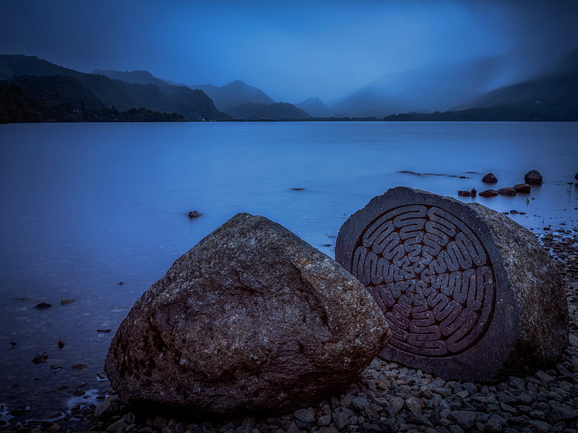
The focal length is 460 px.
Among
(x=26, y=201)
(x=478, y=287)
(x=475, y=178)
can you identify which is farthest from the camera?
(x=475, y=178)

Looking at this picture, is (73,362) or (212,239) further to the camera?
(73,362)

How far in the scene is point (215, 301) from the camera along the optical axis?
4391 millimetres

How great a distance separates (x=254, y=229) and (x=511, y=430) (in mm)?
3003

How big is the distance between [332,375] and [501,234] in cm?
250

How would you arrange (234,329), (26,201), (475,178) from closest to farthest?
1. (234,329)
2. (26,201)
3. (475,178)

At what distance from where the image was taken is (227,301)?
4.39 m

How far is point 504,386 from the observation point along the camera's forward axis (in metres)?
4.75

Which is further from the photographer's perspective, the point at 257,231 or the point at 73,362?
the point at 73,362

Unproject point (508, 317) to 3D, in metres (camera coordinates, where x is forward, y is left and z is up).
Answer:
(4.79, -2.33, -1.07)

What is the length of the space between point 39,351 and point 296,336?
4004 mm

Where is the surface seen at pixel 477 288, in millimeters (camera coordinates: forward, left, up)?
(5081, -2118, -812)

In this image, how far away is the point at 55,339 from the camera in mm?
6523

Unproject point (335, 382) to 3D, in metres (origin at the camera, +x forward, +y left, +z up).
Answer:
(4.46, -0.45, -1.63)

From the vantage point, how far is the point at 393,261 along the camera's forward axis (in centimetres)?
574

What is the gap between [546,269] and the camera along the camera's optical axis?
5149 millimetres

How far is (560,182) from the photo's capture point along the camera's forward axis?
21.9 metres

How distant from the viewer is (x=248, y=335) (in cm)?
420

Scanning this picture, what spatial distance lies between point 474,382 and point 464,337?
48 cm

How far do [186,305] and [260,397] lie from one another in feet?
3.64

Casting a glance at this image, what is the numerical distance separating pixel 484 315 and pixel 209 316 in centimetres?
297

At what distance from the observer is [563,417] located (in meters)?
4.05
